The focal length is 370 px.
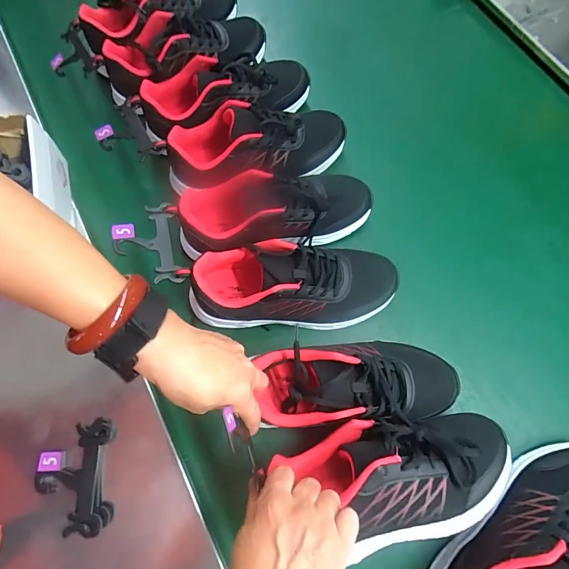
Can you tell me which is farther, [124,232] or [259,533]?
[124,232]

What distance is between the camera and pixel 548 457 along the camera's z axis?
0.41 m

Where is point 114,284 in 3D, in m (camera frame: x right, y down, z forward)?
(-0.122, 0.000, 0.261)

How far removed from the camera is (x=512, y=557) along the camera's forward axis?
0.33m

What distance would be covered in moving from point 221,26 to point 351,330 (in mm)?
514

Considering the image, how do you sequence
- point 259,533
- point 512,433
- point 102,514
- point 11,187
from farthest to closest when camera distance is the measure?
point 512,433 → point 102,514 → point 259,533 → point 11,187

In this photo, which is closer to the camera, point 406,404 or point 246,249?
point 406,404

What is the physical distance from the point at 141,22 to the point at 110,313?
51.8 centimetres

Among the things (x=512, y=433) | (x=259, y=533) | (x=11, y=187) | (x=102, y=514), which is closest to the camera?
(x=11, y=187)

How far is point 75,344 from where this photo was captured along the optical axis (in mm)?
257

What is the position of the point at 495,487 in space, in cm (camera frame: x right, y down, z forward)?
(20.0, 19.2, 34.5)

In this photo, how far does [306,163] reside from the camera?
522mm

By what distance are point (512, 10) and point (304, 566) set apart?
892mm

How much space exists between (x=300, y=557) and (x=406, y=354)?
0.24 m

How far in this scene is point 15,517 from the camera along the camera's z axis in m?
0.40

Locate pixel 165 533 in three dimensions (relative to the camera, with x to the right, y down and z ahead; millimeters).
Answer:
(-155, 324, 476)

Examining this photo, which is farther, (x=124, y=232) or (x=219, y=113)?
(x=219, y=113)

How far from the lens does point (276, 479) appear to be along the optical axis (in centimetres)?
30.4

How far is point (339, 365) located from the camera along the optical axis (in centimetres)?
38.3

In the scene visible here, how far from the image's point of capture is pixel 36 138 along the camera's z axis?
18.05 inches

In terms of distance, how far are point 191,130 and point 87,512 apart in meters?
0.46

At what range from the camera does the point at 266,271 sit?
41.2 centimetres

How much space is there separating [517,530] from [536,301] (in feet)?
1.02
